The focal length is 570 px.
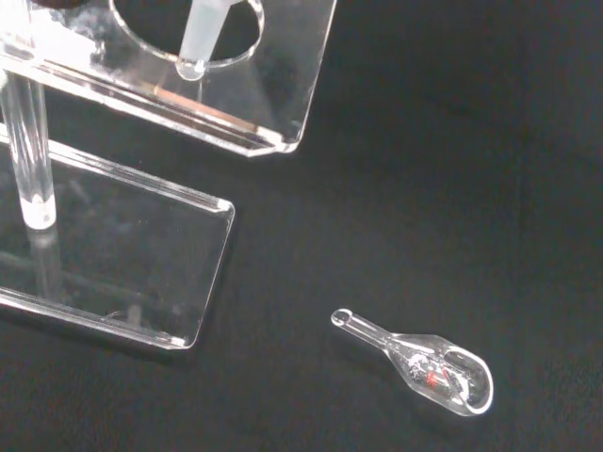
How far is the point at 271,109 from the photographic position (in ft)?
0.56

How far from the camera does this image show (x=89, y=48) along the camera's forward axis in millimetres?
161

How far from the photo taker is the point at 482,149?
46.0cm

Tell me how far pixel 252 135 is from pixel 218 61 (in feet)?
0.09

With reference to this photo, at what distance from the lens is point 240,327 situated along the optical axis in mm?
332

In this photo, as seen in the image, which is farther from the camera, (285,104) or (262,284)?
(262,284)

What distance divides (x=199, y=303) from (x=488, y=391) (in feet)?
0.59

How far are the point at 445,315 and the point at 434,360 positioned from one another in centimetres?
4.1

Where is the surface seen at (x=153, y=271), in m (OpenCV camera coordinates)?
(-0.086, 0.026, 0.328)

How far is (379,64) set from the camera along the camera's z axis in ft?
1.52

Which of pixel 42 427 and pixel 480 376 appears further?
pixel 480 376

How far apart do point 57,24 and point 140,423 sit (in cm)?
20.5

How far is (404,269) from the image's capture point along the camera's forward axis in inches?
15.18

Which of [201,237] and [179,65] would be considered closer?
[179,65]

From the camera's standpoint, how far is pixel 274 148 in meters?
0.17

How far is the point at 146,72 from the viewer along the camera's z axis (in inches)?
6.40

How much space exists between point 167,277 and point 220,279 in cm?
3.1

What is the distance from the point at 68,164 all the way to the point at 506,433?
31.0 centimetres

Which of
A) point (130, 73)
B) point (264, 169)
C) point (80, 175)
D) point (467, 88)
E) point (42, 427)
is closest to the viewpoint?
point (130, 73)

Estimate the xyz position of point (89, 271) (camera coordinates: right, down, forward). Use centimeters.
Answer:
(-11.7, 2.5, 31.7)

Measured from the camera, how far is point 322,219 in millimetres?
382

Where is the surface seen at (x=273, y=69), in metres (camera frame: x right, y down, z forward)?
(-0.009, -0.048, 0.176)

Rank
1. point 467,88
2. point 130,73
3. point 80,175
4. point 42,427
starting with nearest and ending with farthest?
point 130,73 → point 42,427 → point 80,175 → point 467,88
